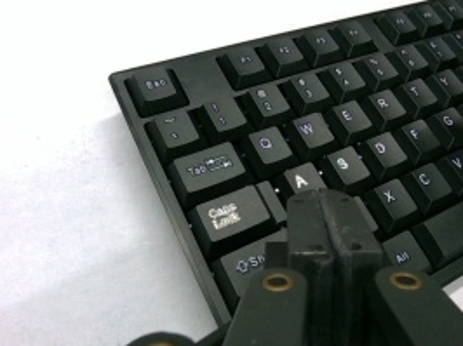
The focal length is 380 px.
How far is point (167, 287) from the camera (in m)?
0.131
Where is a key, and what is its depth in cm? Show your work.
Pixel: (206, 173)
Edges: (172, 187), (238, 160)
Apparent size = √((238 − 172)² + (187 − 160)²) = 71 px
Actual size ≈ 2.5 cm
Distance from the camera = focal length × actual size / apparent size = 380 × 2.5 / 71 = 13.4 cm
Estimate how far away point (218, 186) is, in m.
0.131
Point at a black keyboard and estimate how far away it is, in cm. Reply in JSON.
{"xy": [378, 105], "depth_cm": 16.0}
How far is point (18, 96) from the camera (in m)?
0.155
